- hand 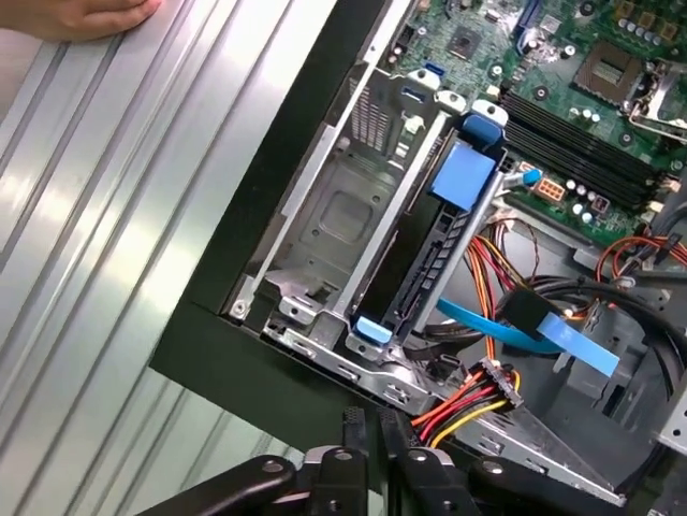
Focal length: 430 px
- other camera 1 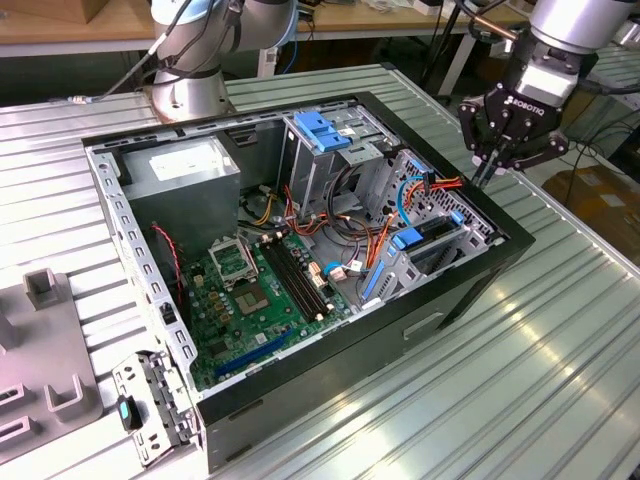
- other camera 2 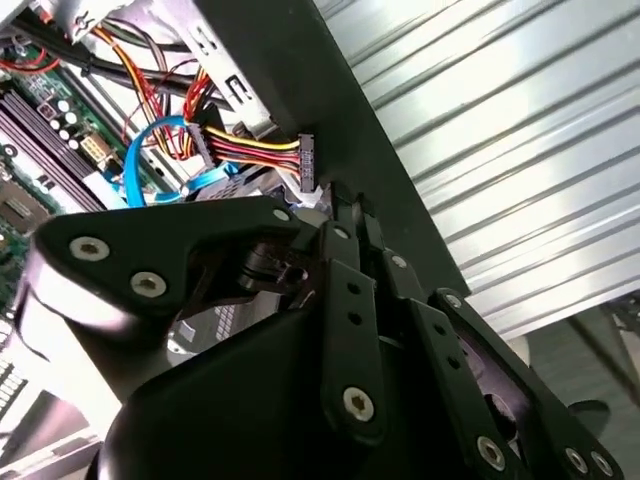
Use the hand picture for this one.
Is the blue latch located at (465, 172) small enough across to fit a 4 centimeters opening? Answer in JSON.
{"value": true}
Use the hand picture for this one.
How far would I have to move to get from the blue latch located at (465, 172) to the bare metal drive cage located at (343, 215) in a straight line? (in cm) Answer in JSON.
{"value_cm": 17.0}
